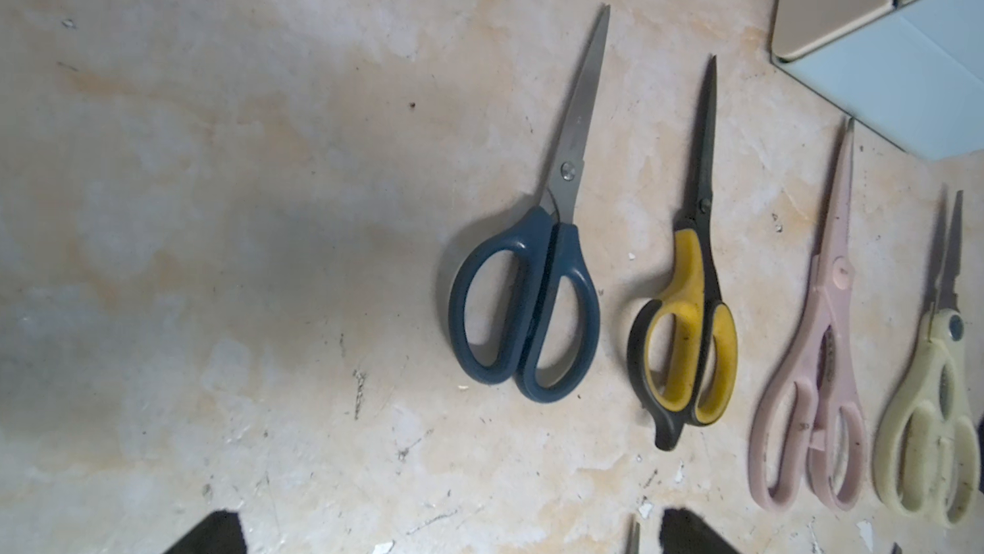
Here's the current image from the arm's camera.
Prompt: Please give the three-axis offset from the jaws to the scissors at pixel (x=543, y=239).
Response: 32 millimeters to the right, 22 millimeters up and 102 millimeters forward

